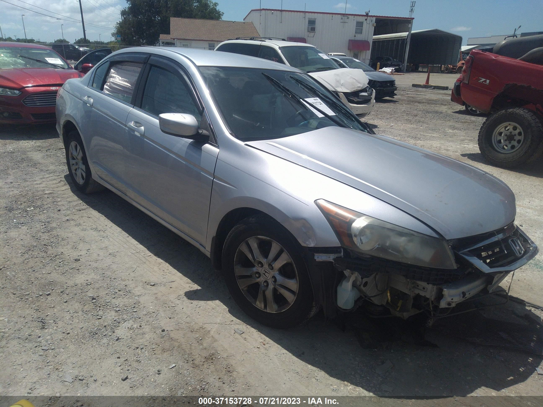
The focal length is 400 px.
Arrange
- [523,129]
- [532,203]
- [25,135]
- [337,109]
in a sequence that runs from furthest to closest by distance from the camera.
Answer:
[25,135]
[523,129]
[532,203]
[337,109]

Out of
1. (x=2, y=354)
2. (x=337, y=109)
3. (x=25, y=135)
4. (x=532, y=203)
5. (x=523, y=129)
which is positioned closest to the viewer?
(x=2, y=354)

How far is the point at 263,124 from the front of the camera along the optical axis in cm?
310

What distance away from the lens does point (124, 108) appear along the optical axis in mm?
3742

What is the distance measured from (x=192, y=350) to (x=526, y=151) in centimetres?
608

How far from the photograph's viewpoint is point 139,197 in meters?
3.62

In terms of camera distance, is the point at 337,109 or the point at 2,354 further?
the point at 337,109

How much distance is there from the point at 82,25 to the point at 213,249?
54.1 metres

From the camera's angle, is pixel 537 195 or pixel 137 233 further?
pixel 537 195

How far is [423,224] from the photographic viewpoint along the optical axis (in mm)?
2162

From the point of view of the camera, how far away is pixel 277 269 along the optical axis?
2.50 metres

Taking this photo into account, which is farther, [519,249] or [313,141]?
[313,141]

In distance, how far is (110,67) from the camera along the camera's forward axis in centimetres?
427

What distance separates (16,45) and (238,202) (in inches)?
367

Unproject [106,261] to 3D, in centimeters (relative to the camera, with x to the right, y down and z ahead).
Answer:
(-145, 51, 352)

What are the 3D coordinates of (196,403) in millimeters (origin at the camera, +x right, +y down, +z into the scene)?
(-404, 1077, 2154)

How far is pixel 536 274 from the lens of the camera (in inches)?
140

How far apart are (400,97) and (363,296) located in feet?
50.7

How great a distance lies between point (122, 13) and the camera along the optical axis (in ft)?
188

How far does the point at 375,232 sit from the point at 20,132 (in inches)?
337

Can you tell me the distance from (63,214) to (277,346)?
3.10m

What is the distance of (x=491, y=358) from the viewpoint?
255 centimetres

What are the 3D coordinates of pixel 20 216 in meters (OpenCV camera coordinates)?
(-2.72, 0.14, 4.32)
